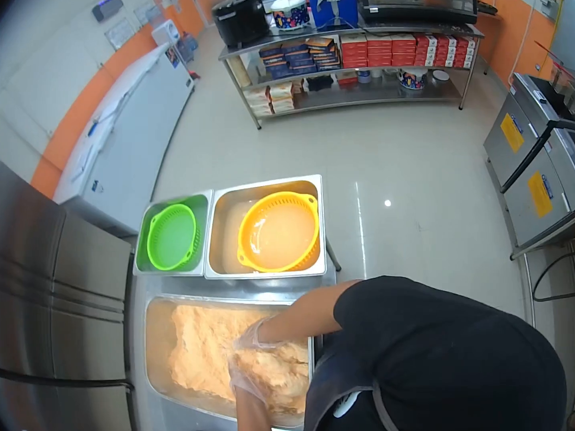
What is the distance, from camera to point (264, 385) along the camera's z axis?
48.4cm

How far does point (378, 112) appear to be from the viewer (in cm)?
194.5

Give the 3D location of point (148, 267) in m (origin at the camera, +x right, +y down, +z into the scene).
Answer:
(-0.469, 0.169, 0.712)

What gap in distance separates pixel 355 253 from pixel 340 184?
0.508 m

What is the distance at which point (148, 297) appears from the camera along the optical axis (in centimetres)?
70.6

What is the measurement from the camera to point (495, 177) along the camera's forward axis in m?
1.341

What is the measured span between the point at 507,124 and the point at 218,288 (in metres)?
1.772

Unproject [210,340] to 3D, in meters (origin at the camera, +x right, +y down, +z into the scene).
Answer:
(-0.246, 0.378, 0.657)

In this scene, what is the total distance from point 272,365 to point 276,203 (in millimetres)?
418

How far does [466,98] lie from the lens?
1.583 metres

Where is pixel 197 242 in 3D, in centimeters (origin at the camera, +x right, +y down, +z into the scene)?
(-27.1, 8.0, 69.3)

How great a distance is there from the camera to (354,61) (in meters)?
1.486

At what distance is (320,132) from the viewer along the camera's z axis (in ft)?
6.663

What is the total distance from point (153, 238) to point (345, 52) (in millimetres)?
1663

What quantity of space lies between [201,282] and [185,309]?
118mm

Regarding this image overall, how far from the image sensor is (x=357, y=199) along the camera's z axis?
5.791 feet

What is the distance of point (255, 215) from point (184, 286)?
1.039ft

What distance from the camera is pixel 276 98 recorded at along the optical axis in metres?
1.881
